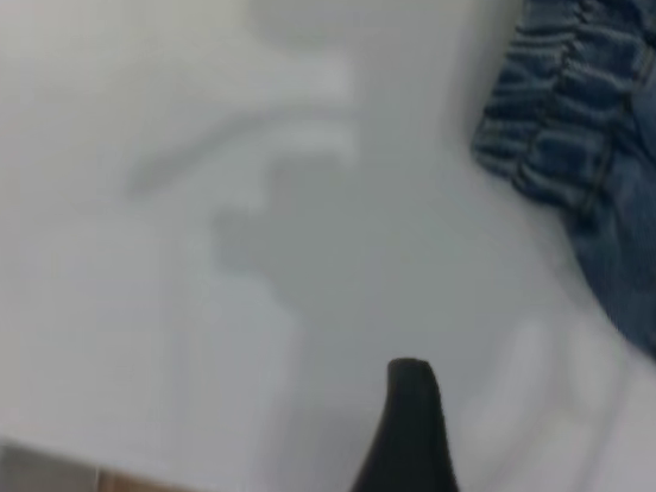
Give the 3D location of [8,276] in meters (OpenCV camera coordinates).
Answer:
(-0.107, 0.010, 0.248)

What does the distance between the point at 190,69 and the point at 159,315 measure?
3.22 inches

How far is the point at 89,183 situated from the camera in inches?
9.45

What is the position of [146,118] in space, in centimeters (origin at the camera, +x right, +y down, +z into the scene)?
(-5.8, -4.1, 23.5)

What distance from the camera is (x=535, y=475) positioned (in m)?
0.248

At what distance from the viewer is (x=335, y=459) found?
0.251m

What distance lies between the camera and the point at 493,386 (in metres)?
0.243

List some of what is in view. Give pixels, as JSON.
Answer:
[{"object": "waistband", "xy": [562, 130]}]

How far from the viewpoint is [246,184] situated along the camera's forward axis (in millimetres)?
236

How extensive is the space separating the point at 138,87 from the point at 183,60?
1.7 cm

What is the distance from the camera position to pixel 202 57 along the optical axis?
0.231 meters

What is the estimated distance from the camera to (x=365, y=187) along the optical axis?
23.5cm

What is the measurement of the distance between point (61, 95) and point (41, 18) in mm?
25

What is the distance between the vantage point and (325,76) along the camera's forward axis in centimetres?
23.0

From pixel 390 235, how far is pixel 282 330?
0.159 feet
